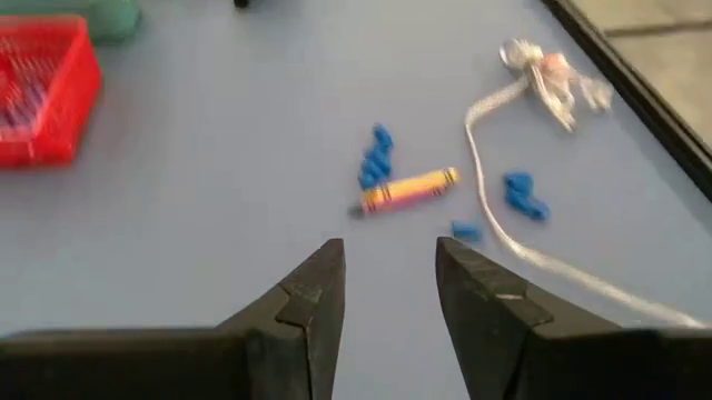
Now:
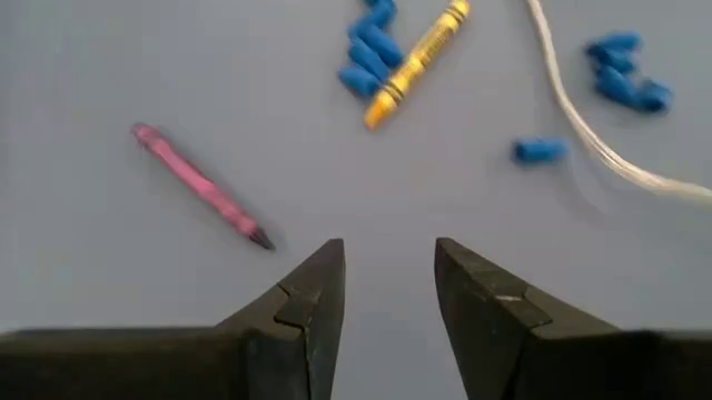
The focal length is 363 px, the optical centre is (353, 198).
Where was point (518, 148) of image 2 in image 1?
[453, 226]
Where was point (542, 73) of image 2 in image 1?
[474, 188]
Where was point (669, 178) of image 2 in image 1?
[544, 255]
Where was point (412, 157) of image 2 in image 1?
[391, 224]
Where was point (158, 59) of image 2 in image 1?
[253, 155]
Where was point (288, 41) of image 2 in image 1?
[328, 154]
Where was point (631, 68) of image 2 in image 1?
[525, 190]
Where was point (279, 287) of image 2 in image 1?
on the gripper
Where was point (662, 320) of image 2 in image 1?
hidden
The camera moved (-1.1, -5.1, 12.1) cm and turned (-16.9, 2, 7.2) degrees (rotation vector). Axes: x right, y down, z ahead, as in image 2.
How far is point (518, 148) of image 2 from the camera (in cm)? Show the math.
In image 1: (453, 226)
Lens distortion: small
Without the rotation = (453, 226) rotated by (16.9, -2, -7.2) degrees = (438, 106)
Parallax in x = 438 - 518 = -80 px
Pixels from centre = 438 - 353 = 85 px
Depth = (focal length * move right - pixels from centre * move ahead) / parallax = (363 * (-1.1) - 85 * 12.1) / (-80) = (-399.3 - 1028.5) / (-80) = -1427.8 / (-80) = 17.8 cm
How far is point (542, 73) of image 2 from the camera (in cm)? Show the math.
In image 1: (474, 188)
Lens distortion: small
Without the rotation = (474, 188) rotated by (16.9, -2, -7.2) degrees = (458, 62)
Parallax in x = 458 - 542 = -84 px
Pixels from centre = 458 - 353 = 105 px
Depth = (focal length * move right - pixels from centre * move ahead) / parallax = (363 * (-1.1) - 105 * 12.1) / (-84) = (-399.3 - 1270.5) / (-84) = -1669.8 / (-84) = 19.9 cm
